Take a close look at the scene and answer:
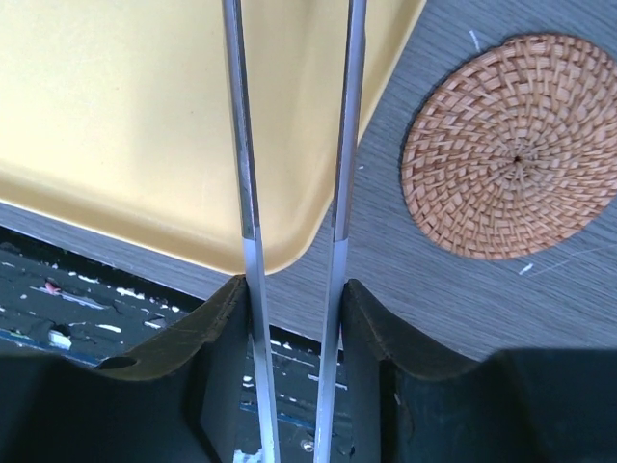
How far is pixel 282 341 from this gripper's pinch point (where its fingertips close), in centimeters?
11.3

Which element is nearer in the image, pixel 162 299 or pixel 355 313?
pixel 355 313

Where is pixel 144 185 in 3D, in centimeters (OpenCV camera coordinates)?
(-7.8, -2.2, 19.8)

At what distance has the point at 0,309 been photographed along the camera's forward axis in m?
0.234

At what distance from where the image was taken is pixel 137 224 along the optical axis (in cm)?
20.5

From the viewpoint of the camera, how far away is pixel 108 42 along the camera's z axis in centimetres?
16.7

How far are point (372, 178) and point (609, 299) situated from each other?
161 millimetres

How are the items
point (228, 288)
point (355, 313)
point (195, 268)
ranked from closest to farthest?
1. point (355, 313)
2. point (228, 288)
3. point (195, 268)

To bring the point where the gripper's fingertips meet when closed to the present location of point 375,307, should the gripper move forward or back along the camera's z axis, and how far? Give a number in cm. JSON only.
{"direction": "back", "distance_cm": 3.8}

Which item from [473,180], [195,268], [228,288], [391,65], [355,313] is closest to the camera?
[355,313]

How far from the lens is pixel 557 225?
21.0 centimetres

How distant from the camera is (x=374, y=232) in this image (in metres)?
0.215

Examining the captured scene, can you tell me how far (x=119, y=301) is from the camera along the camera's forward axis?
0.766 ft

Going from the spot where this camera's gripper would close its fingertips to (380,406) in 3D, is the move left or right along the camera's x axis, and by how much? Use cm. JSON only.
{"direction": "right", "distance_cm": 1.7}

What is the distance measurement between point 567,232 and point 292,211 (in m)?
0.140

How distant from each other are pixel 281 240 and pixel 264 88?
74 mm

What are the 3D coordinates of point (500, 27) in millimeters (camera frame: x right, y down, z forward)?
(78, -83, 171)

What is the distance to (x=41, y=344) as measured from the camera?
0.803 ft

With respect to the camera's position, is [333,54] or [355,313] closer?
[355,313]

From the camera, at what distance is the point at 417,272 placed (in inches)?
8.95

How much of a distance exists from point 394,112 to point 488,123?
0.135ft

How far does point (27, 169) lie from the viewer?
0.631ft

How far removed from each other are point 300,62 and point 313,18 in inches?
0.67

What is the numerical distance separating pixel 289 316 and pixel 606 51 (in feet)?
0.642

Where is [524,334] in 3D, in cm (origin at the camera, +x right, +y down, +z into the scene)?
(13.0, 6.2, 25.1)

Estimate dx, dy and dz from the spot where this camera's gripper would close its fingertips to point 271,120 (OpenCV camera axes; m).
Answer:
(-0.011, -0.069, 0.035)
